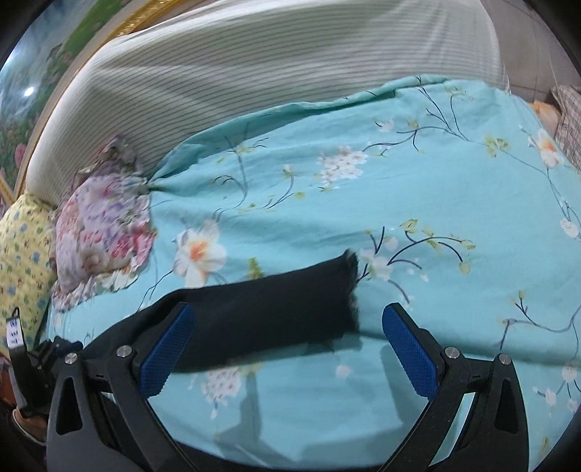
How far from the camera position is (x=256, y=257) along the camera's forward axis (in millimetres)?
219

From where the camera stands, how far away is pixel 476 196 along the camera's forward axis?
163mm

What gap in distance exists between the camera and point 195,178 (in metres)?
0.33

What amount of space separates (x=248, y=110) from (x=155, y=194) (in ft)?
0.73

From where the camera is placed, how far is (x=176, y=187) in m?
0.34

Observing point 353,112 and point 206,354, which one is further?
point 353,112

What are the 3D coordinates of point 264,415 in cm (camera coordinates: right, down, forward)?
(-1.9, 13.5, 13.3)

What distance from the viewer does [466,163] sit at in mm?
195

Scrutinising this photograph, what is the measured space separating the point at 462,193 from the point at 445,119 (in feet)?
0.51

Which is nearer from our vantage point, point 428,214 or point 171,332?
point 171,332

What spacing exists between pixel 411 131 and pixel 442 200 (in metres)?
0.15

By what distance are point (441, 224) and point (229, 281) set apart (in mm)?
211

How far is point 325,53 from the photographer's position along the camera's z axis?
0.27 meters

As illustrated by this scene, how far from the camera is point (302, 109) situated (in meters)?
0.31

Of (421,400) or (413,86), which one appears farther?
(413,86)

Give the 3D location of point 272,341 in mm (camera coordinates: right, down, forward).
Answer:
(-13, 78, 160)

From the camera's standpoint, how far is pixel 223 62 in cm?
26.8
